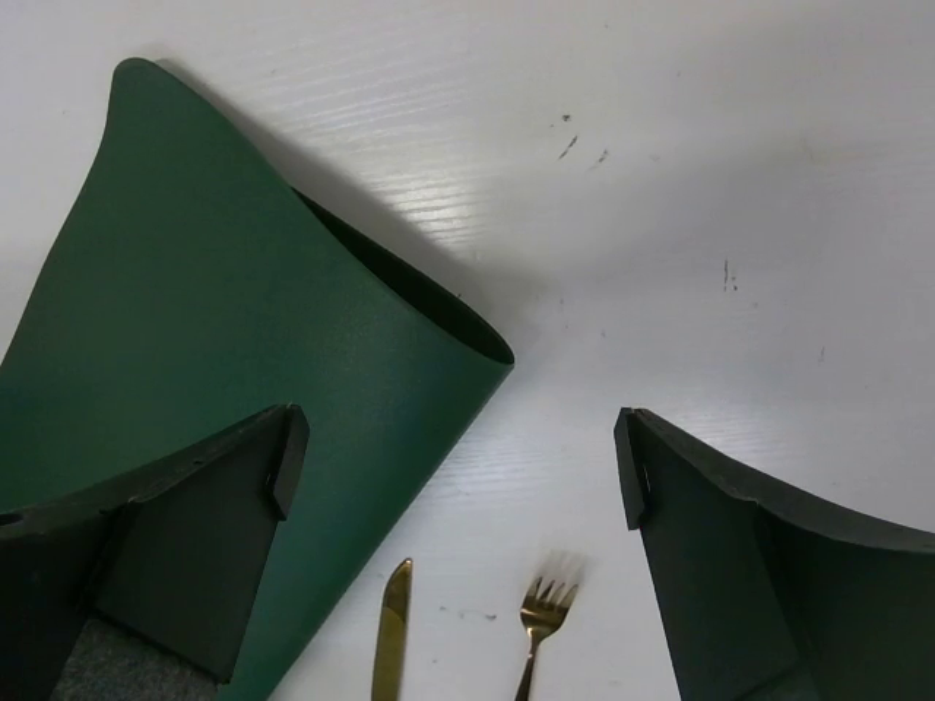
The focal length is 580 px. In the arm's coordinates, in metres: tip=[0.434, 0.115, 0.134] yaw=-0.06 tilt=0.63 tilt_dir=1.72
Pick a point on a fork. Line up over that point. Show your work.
Fork: pixel (547, 605)
Where the gripper would land: (509, 323)
Error right in the image: about 0.021 m
Error up in the image: about -0.151 m
Image right, in the arm's axes = (cos(yaw), sin(yaw)) = (cos(-0.06), sin(-0.06)) = (0.998, -0.060)
Image up, in the arm's axes = (-sin(yaw), cos(yaw)) = (0.060, 0.998)
Move = error right * image right + error up * image up = 0.021 * (0.998, -0.060) + (-0.151) * (0.060, 0.998) = (0.012, -0.152) m
New position = tip + move = (0.434, 0.115) + (0.012, -0.152) = (0.446, -0.037) m
Distance to move = sqrt(0.012^2 + (-0.152)^2) = 0.152 m
Lined up before moving (within 0.02 m)? 0.152 >= 0.02, so no
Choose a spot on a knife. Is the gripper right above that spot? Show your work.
Knife: pixel (395, 614)
Where the gripper would land: (509, 323)
Error right in the image: about -0.062 m
Error up in the image: about -0.167 m
Image right, in the arm's axes = (cos(yaw), sin(yaw)) = (cos(-0.06), sin(-0.06)) = (0.998, -0.060)
Image up, in the arm's axes = (-sin(yaw), cos(yaw)) = (0.060, 0.998)
Move = error right * image right + error up * image up = -0.062 * (0.998, -0.060) + (-0.167) * (0.060, 0.998) = (-0.072, -0.163) m
New position = tip + move = (0.434, 0.115) + (-0.072, -0.163) = (0.362, -0.048) m
Distance to move = sqrt((-0.072)^2 + (-0.163)^2) = 0.178 m
Lined up (within 0.02 m)? 0.178 >= 0.02, so no
